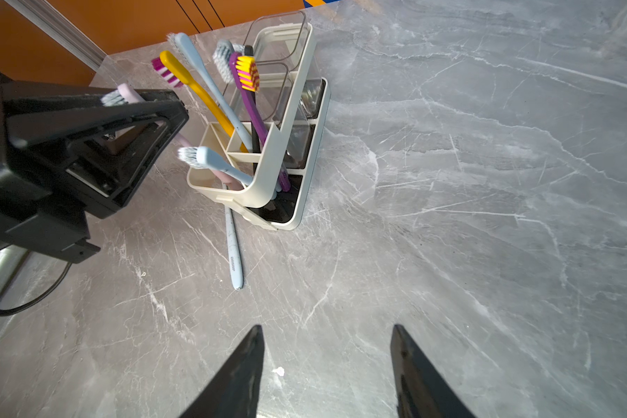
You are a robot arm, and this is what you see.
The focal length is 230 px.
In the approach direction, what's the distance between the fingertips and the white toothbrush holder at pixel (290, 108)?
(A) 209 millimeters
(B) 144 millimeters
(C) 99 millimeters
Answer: (A)
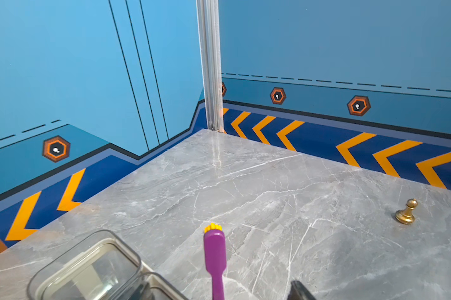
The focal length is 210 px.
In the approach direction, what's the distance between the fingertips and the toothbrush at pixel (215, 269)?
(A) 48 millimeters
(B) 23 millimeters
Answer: (B)
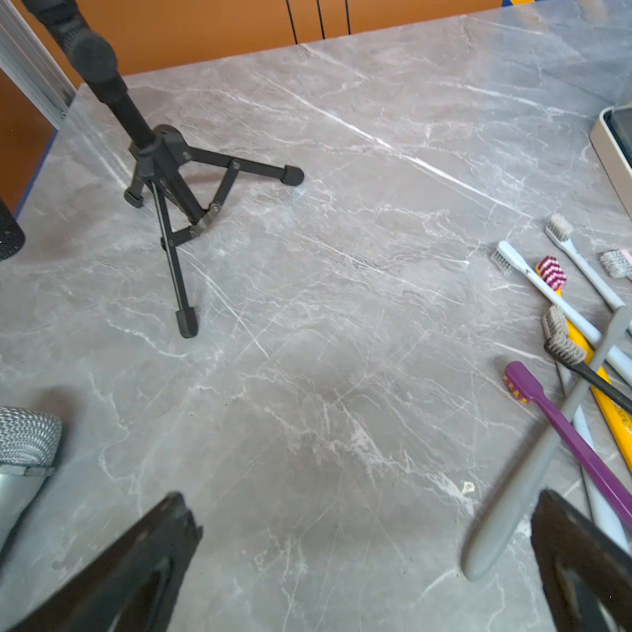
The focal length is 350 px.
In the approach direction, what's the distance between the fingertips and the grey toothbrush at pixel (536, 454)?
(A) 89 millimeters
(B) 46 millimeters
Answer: (A)
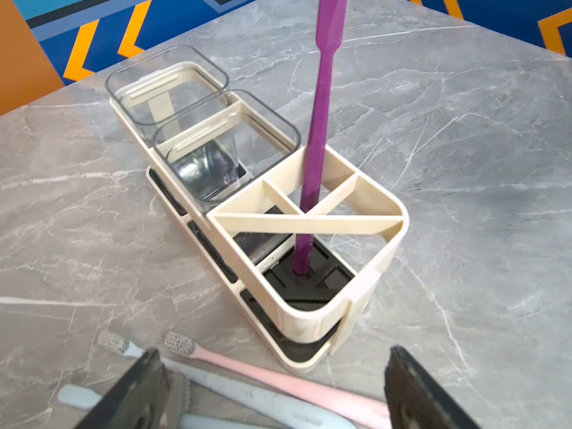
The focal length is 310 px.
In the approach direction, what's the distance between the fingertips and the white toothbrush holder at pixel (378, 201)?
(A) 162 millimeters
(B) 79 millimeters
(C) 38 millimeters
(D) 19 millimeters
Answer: (B)
